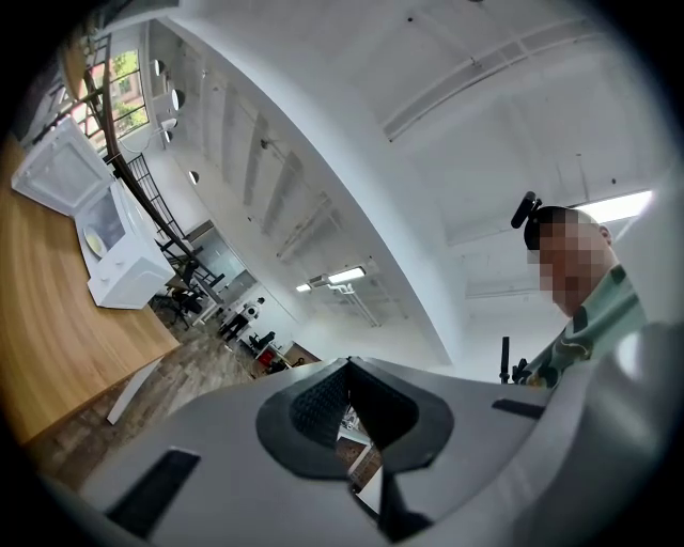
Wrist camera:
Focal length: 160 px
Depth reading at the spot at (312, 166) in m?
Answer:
1.09 m
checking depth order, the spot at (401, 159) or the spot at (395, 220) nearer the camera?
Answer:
the spot at (395, 220)
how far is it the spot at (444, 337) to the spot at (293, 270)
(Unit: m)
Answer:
5.67 m
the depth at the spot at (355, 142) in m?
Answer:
1.25 m
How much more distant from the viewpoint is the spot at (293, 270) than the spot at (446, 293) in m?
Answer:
4.48 m
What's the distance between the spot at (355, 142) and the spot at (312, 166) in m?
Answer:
0.55 m
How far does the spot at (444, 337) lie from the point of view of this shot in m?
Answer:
1.61 m
